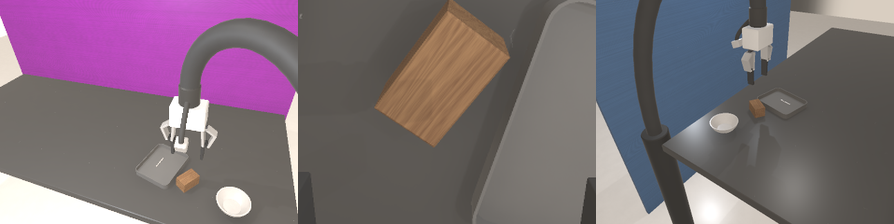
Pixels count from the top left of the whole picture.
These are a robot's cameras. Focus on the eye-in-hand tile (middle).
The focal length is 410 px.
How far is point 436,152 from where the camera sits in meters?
0.274

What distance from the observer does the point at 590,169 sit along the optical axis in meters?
0.272

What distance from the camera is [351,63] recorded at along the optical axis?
25.0 centimetres

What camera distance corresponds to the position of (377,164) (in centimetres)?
28.0
